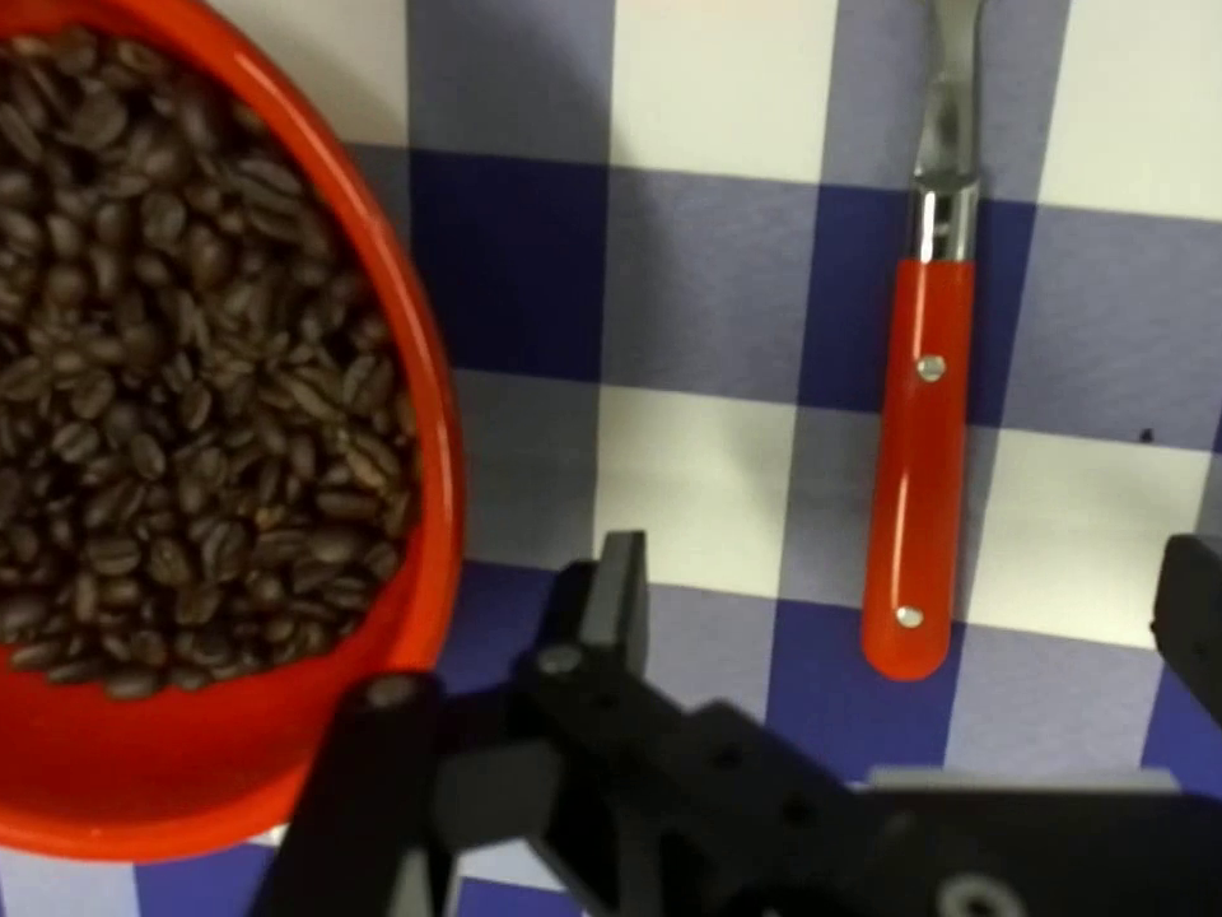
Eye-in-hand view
Does the red handle fit in 4 cm of space side to side? Answer yes or no.
Answer:
yes
Can you tell how far the red handle is from the camera? Give it in cm. Just the number.
Answer:
18.6
If you measured the red handle with a tape, what would you get along its longest side? Give it in cm. Just the number.
Answer:
8.6
depth from camera for the red bowl
Give it in cm. Just the number.
Answer:
19.1
